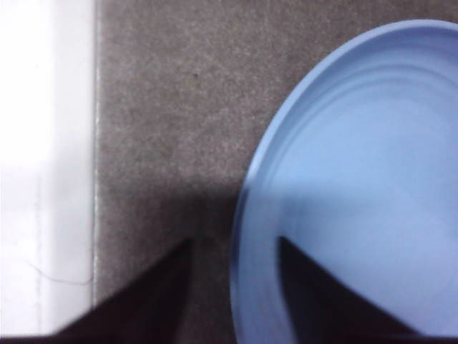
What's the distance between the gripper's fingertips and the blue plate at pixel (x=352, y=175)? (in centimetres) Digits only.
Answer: 6.5
